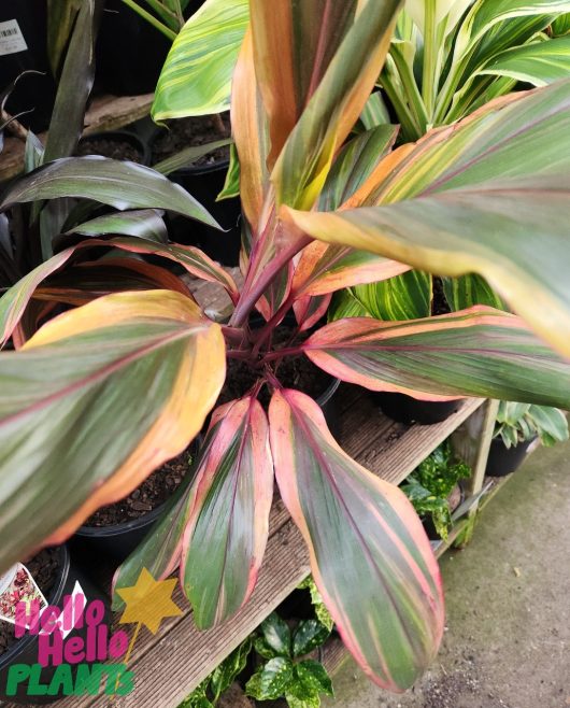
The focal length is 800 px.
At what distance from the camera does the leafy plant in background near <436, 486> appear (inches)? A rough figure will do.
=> 49 inches
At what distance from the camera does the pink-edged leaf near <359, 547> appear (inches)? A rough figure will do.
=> 26 inches
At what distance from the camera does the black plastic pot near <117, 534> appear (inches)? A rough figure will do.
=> 31 inches
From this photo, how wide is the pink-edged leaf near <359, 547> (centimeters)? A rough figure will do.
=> 9 centimeters
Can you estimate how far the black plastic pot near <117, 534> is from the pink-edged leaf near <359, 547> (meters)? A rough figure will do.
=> 0.26 meters
